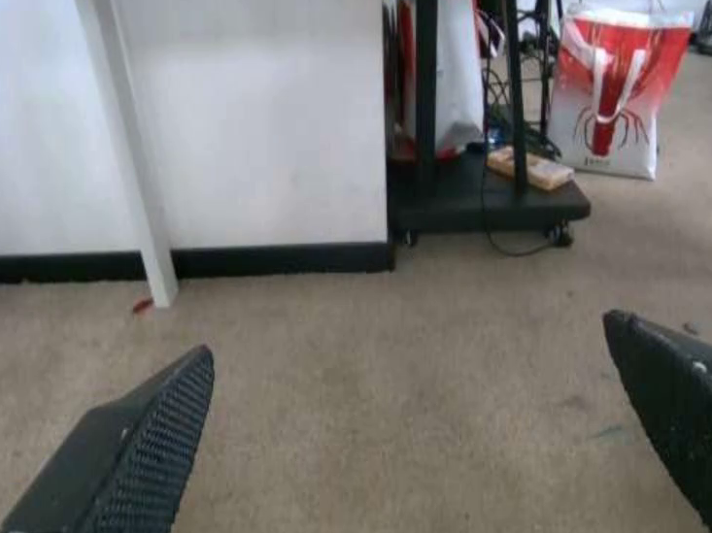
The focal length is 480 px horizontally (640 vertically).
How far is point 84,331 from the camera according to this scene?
83.1 centimetres

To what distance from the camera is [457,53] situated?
99.4 centimetres

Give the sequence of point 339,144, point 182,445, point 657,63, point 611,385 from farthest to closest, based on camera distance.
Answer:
1. point 657,63
2. point 339,144
3. point 611,385
4. point 182,445

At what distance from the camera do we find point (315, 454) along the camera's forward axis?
1.948ft

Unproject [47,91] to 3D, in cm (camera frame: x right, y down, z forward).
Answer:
(-53.2, -22.5, 83.5)

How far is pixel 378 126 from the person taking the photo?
0.83 meters

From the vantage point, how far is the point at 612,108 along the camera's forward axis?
116.5cm

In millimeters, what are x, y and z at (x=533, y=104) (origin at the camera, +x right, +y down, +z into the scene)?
(632, -428, 1689)

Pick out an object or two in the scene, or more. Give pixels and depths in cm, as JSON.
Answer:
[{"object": "red-white bag", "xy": [614, 94], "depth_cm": 115.3}, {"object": "black cart", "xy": [483, 195], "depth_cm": 98.2}]

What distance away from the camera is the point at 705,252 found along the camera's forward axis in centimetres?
92.3

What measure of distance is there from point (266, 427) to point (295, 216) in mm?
351

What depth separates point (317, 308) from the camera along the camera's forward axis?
843 mm

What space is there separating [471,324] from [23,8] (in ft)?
2.71

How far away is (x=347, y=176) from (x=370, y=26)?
19.4cm

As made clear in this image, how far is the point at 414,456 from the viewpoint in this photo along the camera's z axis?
1.904ft

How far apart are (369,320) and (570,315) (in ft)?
1.11

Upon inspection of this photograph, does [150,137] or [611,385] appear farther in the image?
[150,137]

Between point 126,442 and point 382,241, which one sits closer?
point 126,442
